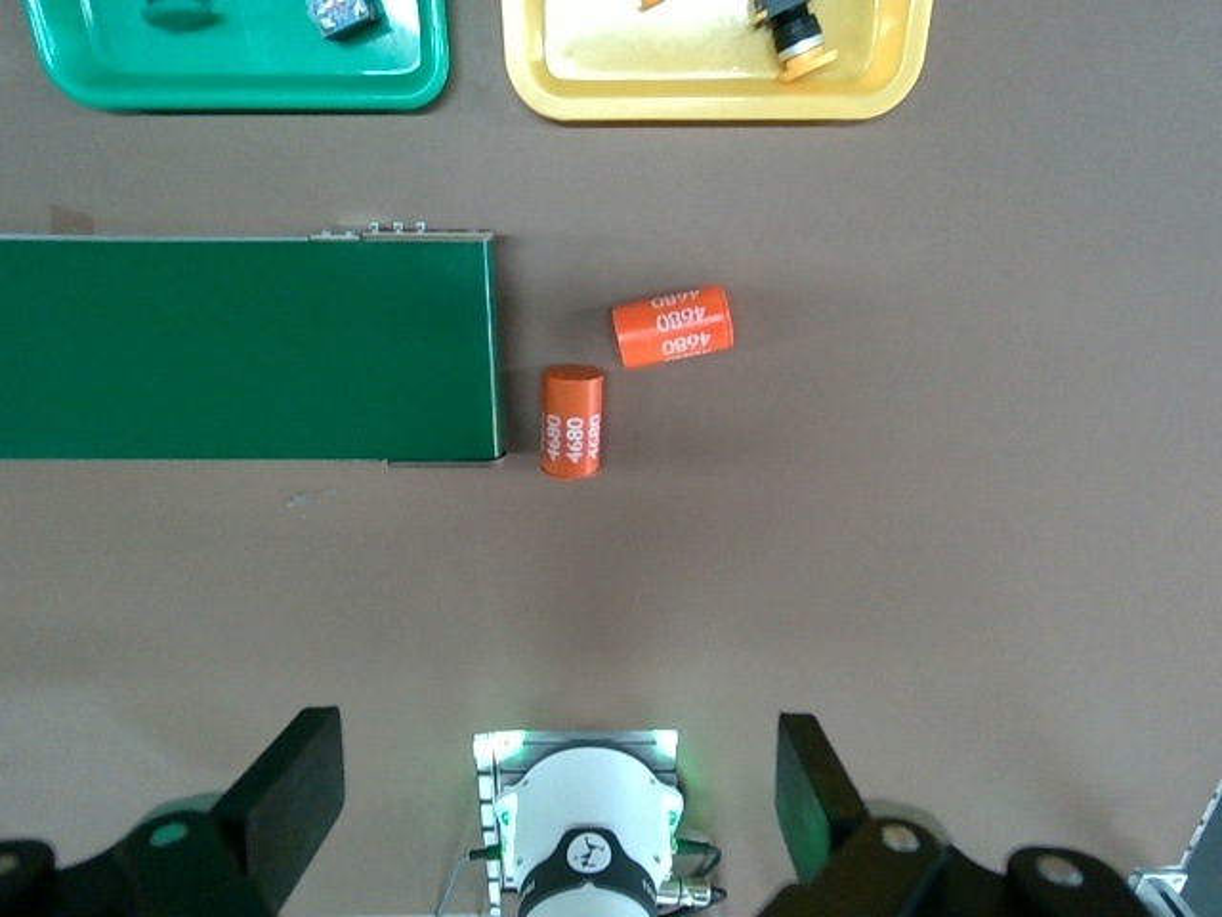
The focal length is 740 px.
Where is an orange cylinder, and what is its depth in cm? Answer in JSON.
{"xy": [569, 444], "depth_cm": 55.2}
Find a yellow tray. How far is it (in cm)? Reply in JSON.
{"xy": [583, 58], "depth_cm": 48.4}
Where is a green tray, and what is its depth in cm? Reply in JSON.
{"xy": [264, 58], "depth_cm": 47.9}
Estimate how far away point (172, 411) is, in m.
0.502
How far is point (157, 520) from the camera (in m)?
0.617
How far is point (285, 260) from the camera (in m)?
0.465
